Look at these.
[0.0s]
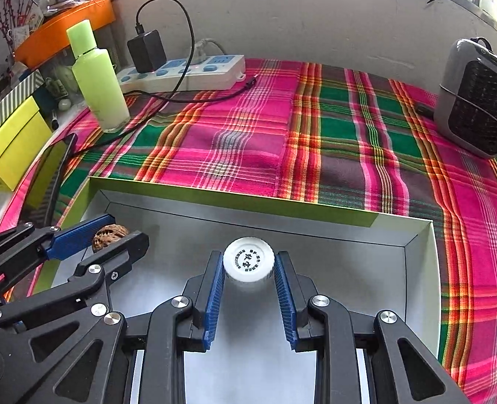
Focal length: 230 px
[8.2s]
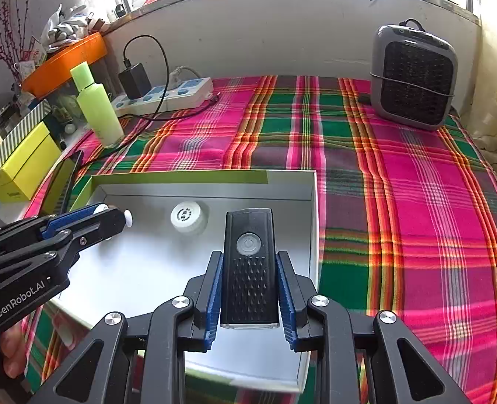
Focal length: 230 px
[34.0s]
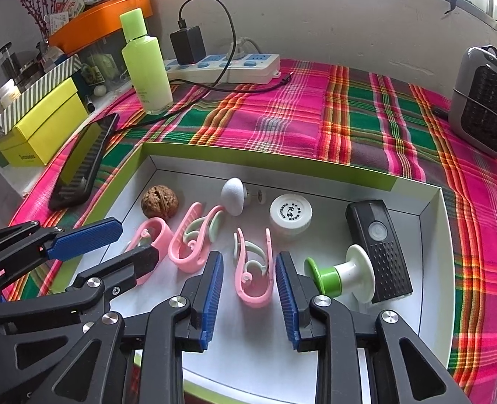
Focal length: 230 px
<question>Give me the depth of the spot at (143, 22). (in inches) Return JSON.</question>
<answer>{"value_in": 7.5}</answer>
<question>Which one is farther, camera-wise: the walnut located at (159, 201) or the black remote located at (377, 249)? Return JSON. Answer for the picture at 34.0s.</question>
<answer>{"value": "walnut"}</answer>
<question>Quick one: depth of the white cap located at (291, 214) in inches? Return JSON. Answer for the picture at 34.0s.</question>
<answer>{"value_in": 5.4}</answer>
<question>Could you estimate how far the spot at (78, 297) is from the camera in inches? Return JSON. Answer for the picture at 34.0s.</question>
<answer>{"value_in": 2.8}</answer>
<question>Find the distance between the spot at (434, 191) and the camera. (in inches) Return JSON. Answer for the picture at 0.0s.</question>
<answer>{"value_in": 6.0}</answer>
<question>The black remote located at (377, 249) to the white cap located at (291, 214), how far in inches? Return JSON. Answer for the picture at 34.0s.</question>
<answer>{"value_in": 2.2}</answer>
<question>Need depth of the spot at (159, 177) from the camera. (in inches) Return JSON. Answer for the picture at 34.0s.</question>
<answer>{"value_in": 7.8}</answer>
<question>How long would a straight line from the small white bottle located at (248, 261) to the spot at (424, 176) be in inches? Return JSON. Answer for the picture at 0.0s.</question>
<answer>{"value_in": 7.0}</answer>
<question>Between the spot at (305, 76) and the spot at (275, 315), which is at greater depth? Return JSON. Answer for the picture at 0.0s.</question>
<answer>{"value": "spot at (305, 76)"}</answer>
